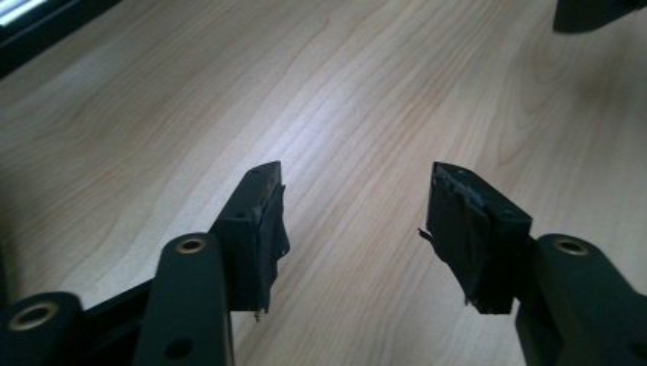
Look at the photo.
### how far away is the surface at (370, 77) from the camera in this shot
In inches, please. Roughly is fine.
7 in

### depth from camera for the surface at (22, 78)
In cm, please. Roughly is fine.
15 cm

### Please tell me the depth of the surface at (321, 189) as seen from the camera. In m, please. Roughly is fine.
0.16 m

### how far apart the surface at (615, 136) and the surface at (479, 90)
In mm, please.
93 mm

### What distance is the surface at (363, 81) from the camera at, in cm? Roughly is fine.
19 cm

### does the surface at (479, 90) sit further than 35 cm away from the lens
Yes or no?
no

